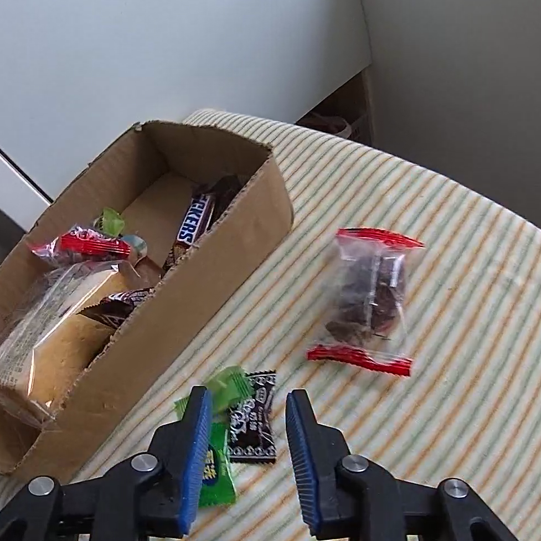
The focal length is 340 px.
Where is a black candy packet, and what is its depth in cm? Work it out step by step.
Pixel: (257, 426)
Edges: (252, 372), (252, 463)
Span in pixels = 463 - 372 = 91 px
Real span ~ 4.8 cm
Distance from the camera = focal length * real span / span in pixels = 340 * 4.8 / 91 = 17.9 cm
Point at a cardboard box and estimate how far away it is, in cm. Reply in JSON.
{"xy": [243, 248], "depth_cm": 18.5}
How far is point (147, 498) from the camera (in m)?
0.067
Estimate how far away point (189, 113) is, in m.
0.341
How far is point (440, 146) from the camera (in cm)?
53.8
